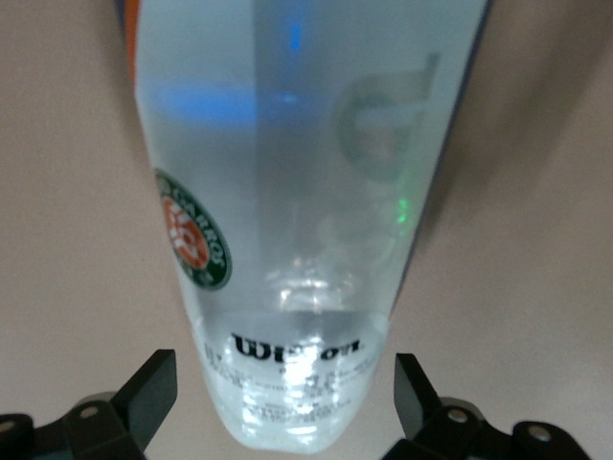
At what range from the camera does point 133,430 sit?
11.4 cm

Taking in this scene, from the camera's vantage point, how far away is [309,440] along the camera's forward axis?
0.135 metres

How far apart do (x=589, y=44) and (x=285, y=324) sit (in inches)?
4.85

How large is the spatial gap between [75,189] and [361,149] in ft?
0.469

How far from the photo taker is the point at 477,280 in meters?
0.181

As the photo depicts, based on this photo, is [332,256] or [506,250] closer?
[332,256]

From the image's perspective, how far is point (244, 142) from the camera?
0.059 m

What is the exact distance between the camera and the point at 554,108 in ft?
0.412

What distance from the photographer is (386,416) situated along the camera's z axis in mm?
278

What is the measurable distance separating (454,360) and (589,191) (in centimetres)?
12.7

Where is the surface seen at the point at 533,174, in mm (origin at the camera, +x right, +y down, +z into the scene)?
(87, -23, 142)

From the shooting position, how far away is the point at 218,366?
111mm

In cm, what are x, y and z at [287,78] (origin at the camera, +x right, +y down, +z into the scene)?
(-0.3, -2.2, 5.2)

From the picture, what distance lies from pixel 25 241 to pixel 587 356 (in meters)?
0.311

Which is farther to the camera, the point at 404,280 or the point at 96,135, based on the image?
the point at 404,280

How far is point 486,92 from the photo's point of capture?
12.3cm

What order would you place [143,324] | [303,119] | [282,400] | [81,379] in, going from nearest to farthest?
[303,119] < [282,400] < [143,324] < [81,379]

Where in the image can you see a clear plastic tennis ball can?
[297, 219]
